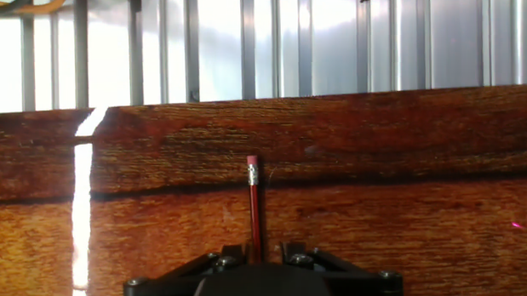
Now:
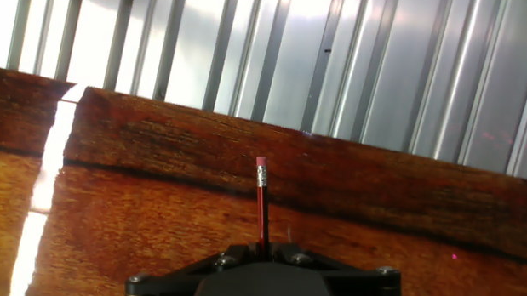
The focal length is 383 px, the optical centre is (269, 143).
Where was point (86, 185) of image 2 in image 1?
[136, 216]
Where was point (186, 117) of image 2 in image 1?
[228, 112]
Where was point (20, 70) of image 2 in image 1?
[37, 110]
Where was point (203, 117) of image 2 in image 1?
[246, 108]
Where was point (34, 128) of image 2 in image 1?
[66, 167]
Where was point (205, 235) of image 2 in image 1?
[282, 239]
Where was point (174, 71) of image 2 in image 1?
[203, 67]
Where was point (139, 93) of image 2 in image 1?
[170, 101]
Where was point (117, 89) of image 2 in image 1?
[146, 103]
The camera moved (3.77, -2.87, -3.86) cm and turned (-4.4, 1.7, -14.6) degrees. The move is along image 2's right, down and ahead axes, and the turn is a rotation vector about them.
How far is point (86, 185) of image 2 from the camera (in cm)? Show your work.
Match in image 1: (136, 216)
Lens distortion: small
Without the rotation = (136, 216) rotated by (4.4, -1.7, 14.6) degrees = (114, 150)
Shift in y = 150 − 185 = -35 px
Pixels from centre = 150 − 143 = 7 px
Depth = (focal length × move down − pixels from centre × move ahead) ÷ shift = (383 × (-2.87) − 7 × (-3.86)) ÷ (-35) = (-1099.21 − (-27.02)) ÷ (-35) = -1072.19 ÷ (-35) = 30.6 cm
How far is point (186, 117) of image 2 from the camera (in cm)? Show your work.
Match in image 1: (228, 112)
Lens distortion: small
Without the rotation = (228, 112) rotated by (4.4, -1.7, 14.6) degrees = (229, 71)
Shift in y = 71 − 117 = -46 px
Pixels from centre = 71 − 143 = -72 px
Depth = (focal length × move down − pixels from centre × move ahead) ÷ shift = (383 × (-2.87) − (-72) × (-3.86)) ÷ (-46) = (-1099.21 − 277.92) ÷ (-46) = -1377.13 ÷ (-46) = 29.9 cm
